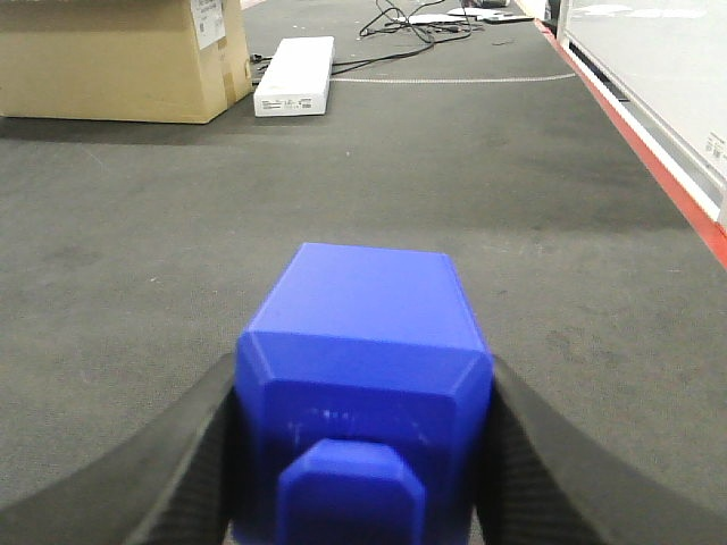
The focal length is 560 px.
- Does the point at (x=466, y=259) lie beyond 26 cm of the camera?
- yes
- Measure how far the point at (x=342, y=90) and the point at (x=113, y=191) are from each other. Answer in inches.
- I get 24.3 in.
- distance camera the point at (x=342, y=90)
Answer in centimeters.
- Approximately 128.2 cm.
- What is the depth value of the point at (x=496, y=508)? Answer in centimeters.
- Maybe 9.7 cm.
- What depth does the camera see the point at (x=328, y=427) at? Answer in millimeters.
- Roughly 92 mm.
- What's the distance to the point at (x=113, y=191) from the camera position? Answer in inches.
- Estimated at 32.9 in.
